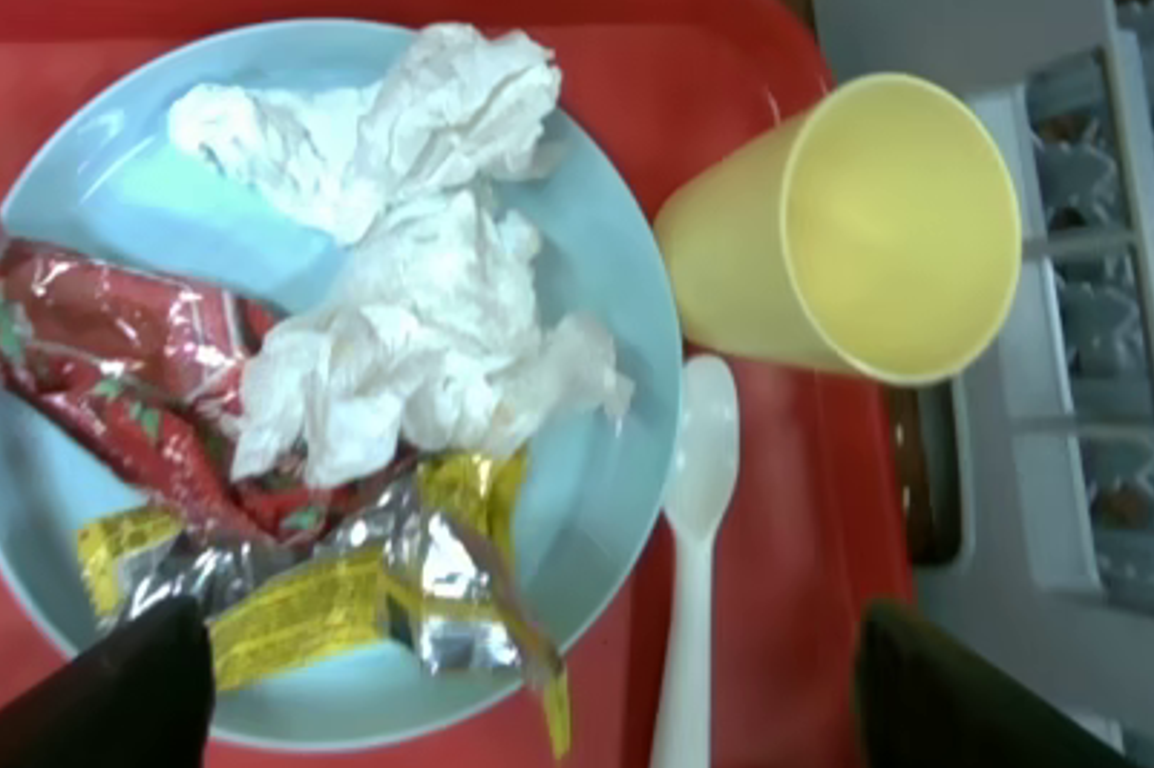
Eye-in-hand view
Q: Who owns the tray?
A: Can't tell from the photo.
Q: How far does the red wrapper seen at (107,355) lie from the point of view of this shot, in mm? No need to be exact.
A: Roughly 209 mm.
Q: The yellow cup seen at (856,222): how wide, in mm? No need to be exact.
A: Roughly 92 mm.
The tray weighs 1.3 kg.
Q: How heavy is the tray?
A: 1.3 kg.
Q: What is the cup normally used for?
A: Holding drinks.
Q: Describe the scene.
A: A red tray holds a light blue plate, a yellow cup and a white spoon. On the plate are crumpled white tissues and shiny red and yellow-and-silver wrappers. A grey object with compartments is at the right.
